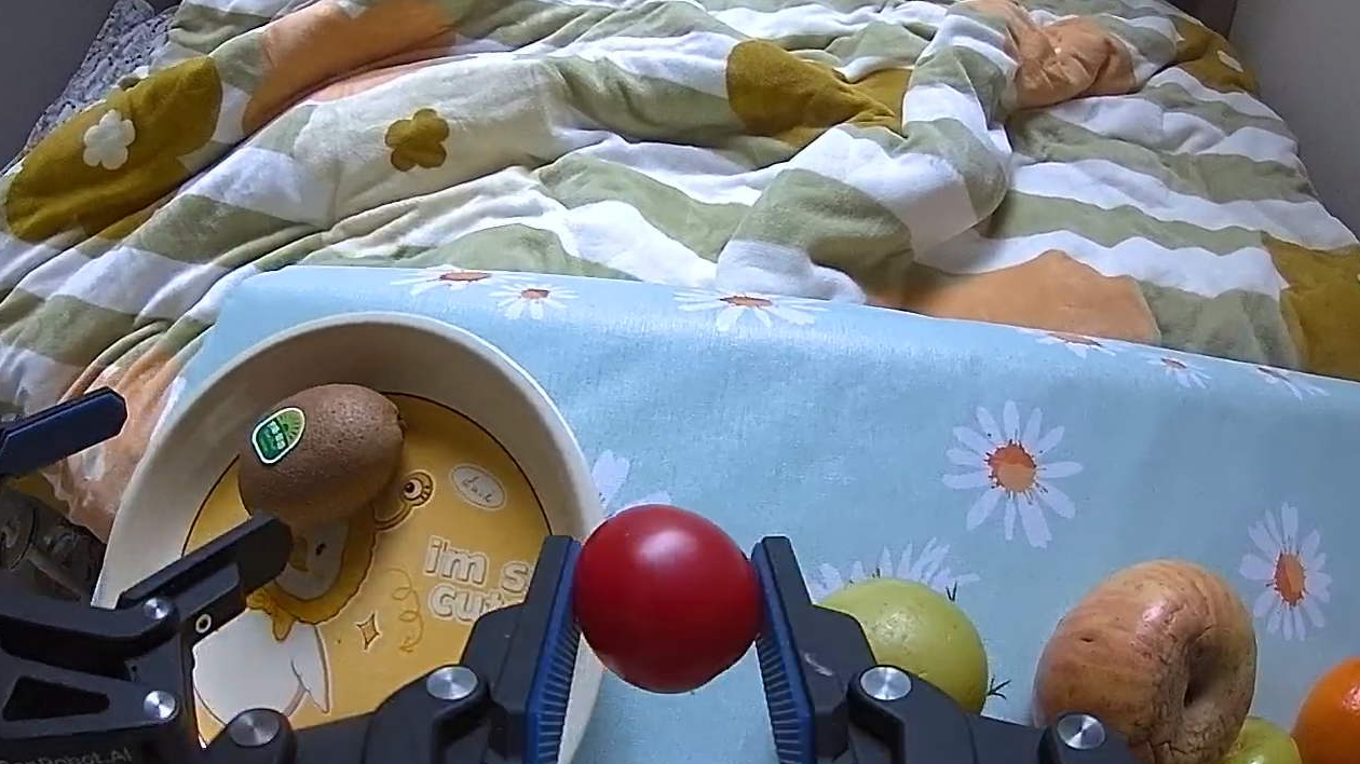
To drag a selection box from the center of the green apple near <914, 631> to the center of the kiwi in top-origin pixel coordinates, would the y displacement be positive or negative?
Negative
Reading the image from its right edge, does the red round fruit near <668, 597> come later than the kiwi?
No
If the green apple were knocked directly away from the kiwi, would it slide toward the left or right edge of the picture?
Right
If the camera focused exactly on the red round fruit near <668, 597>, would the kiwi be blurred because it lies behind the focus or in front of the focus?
Behind the focus
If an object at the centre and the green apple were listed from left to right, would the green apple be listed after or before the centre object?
After
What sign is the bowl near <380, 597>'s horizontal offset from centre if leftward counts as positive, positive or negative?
Positive
